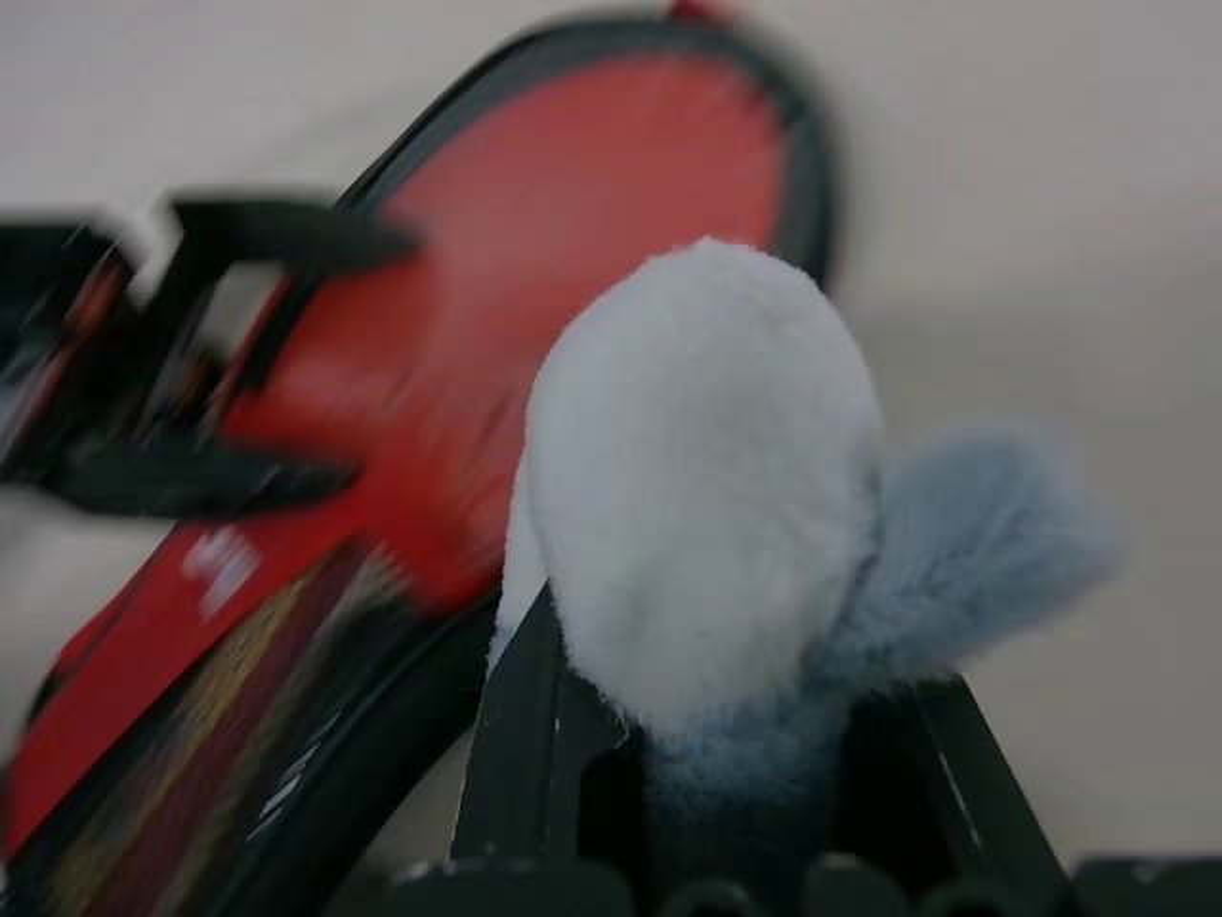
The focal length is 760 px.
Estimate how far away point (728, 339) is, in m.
0.064
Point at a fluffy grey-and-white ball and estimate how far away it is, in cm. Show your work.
Pixel: (747, 499)
Endpoints: (550, 354), (891, 683)
Apparent size = sqrt((891 - 550)^2 + (683 - 354)^2) = 474 px
Physical size: about 4.1 cm
Distance = focal length * physical size / apparent size = 760 * 4.1 / 474 = 6.6 cm
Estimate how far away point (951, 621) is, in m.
0.058
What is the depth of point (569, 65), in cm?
23.6
